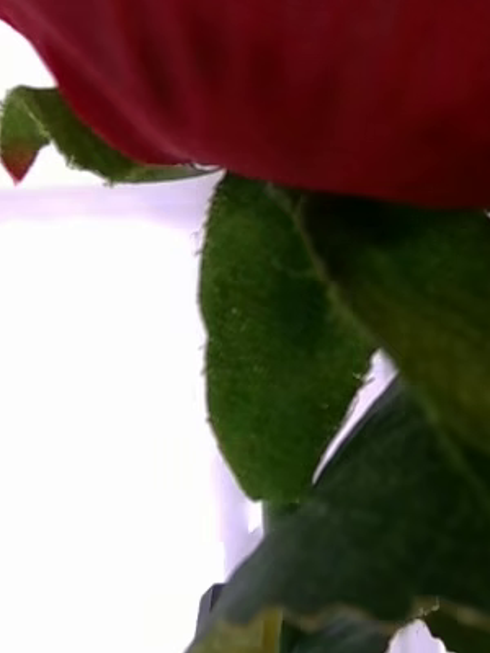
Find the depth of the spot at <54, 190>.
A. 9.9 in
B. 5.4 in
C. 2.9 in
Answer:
A
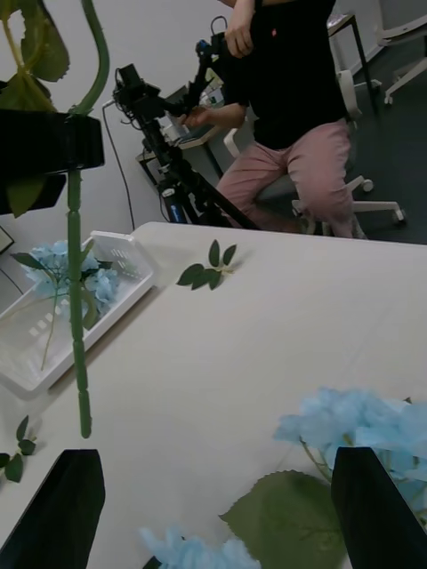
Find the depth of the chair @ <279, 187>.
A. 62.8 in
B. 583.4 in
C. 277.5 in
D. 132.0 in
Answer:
A
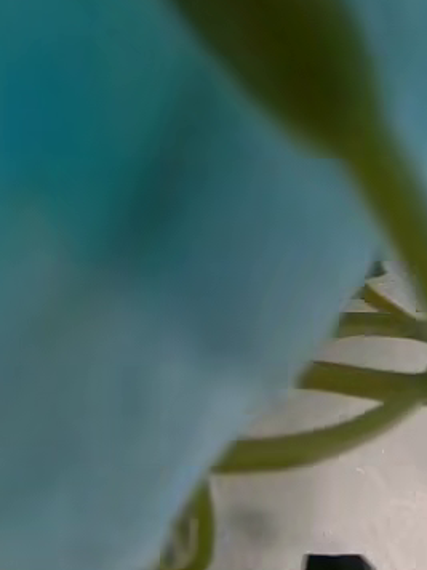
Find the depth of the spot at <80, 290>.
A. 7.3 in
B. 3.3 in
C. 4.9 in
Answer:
B
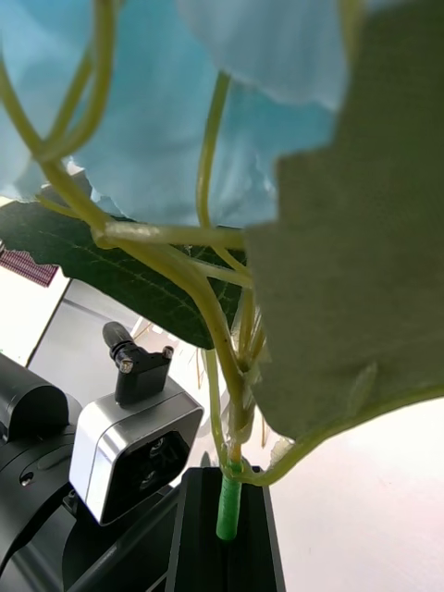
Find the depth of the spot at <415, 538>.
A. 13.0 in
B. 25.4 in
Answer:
A
